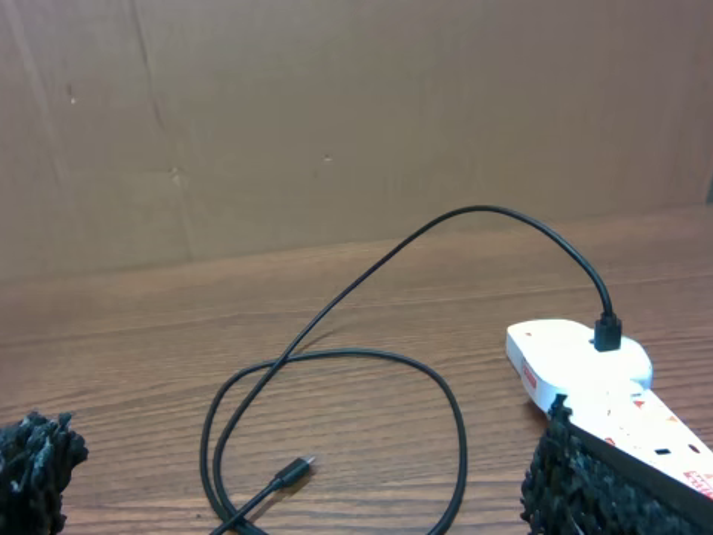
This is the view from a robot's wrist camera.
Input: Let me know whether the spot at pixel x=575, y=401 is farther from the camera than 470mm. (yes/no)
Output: No.
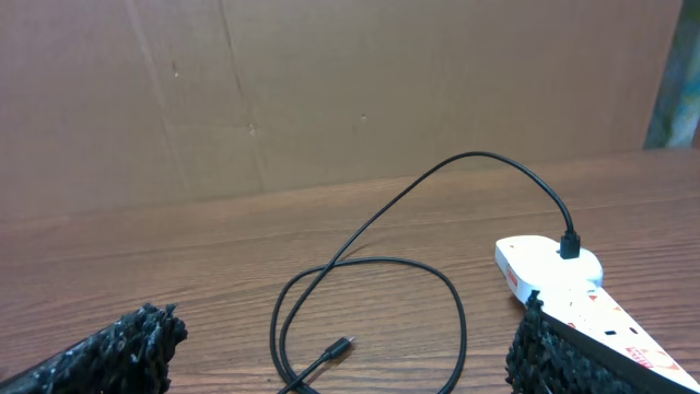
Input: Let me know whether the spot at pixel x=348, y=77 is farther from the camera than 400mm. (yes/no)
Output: Yes.
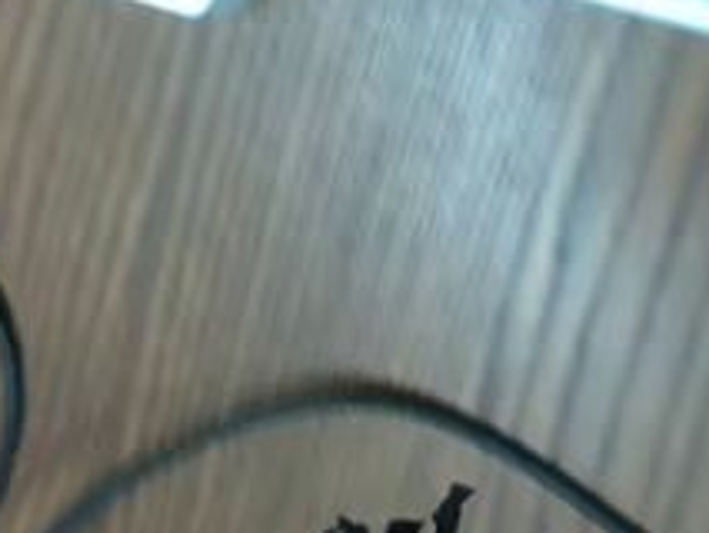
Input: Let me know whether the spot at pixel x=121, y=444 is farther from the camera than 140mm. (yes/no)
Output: Yes.
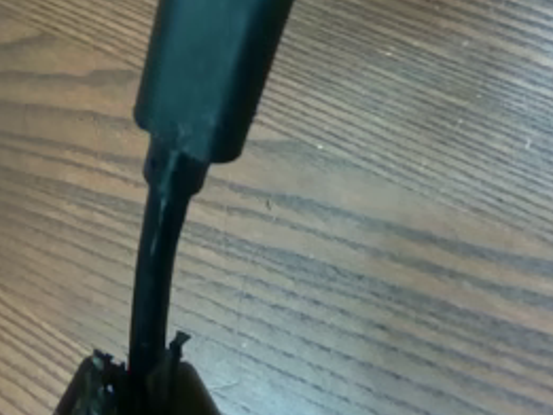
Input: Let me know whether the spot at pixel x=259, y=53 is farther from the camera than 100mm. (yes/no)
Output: No.
